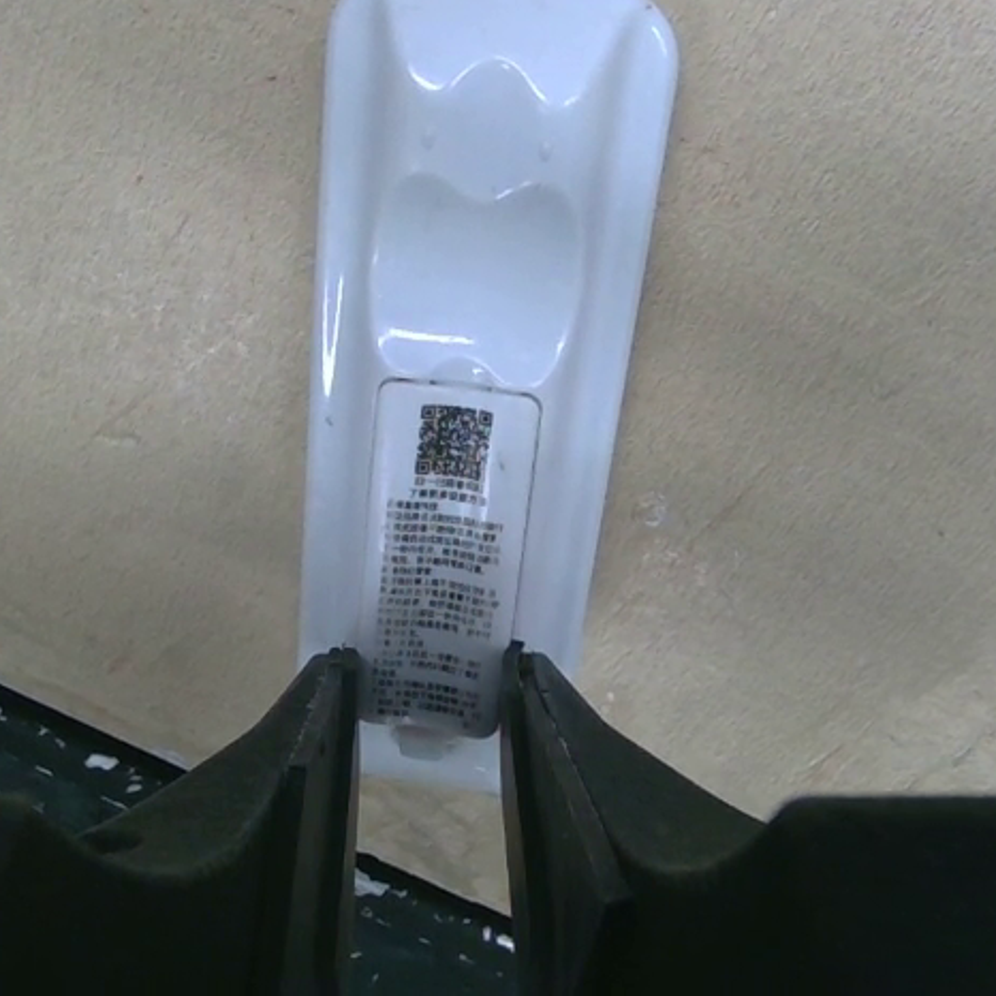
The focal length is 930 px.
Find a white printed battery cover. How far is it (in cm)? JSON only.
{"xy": [501, 75], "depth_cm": 12.3}
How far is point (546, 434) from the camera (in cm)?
14.1
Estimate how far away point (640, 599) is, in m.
0.17
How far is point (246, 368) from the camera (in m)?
0.16
